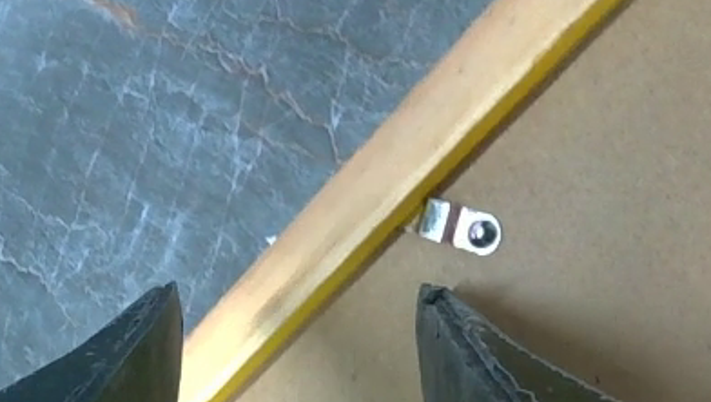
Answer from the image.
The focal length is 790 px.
depth to the point at column 51, row 105	24 cm
distance the point at column 606, row 165 to the point at column 394, row 294	5 cm
the point at column 488, row 42 → the point at column 165, row 332 length	8 cm
depth reading for the point at column 26, row 113	24 cm
the point at column 488, row 42 camera range	15 cm
the point at column 165, row 332/the point at column 165, row 194 closer to camera	the point at column 165, row 332
